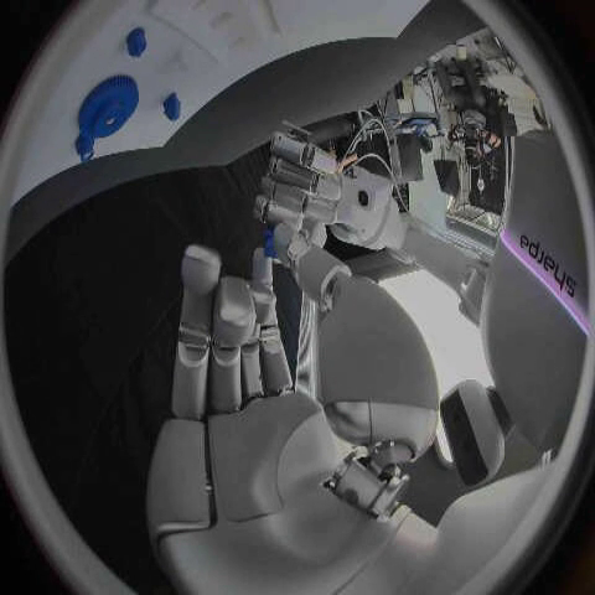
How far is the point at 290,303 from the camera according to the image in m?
2.19

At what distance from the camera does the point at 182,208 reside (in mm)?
709

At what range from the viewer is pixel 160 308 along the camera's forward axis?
537mm

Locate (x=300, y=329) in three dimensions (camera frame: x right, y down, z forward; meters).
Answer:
(0.107, 0.365, 2.340)

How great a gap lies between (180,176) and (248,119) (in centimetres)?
68.3

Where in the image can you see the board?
[248, 51]

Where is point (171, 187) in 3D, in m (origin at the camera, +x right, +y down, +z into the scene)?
(-0.606, -0.437, 0.638)

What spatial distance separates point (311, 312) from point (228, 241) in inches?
63.33

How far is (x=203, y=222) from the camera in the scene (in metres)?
0.86

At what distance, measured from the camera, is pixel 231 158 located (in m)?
0.51

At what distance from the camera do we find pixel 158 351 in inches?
19.40

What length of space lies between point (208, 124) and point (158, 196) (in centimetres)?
57.2

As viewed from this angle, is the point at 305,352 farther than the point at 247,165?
Yes

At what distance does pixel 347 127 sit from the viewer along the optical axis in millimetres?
1094

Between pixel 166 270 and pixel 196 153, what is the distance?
0.45 metres

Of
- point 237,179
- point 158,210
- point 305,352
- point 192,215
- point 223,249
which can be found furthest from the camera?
point 305,352

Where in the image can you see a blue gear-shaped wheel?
[105,112]

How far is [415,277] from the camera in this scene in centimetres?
193.1

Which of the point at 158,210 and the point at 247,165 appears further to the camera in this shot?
the point at 247,165
